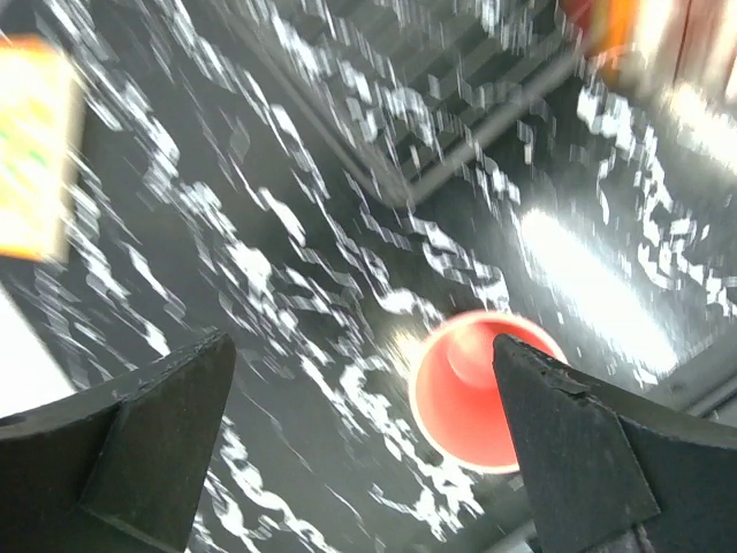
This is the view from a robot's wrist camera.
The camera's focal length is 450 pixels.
### which of the pink plastic cup @ (461, 398) and pixel (515, 351) does the camera see from farther away
pink plastic cup @ (461, 398)

### which of pixel (30, 515) and pixel (251, 487) does the camera see from farther away
pixel (251, 487)

### which of pixel (27, 43) and pixel (78, 480) does the camera see from farther away
pixel (27, 43)

### Give me the range from the camera to pixel (714, 407). (Unit: meters)
0.333

### What's the z-distance of pixel (257, 157) from the camera, in meters?
0.404

### Straight-line distance, the pink plastic cup @ (461, 398) to pixel (714, 407), in meters?
0.191

### How far are pixel (257, 157) and pixel (251, 487) from each other, in meters?
0.303

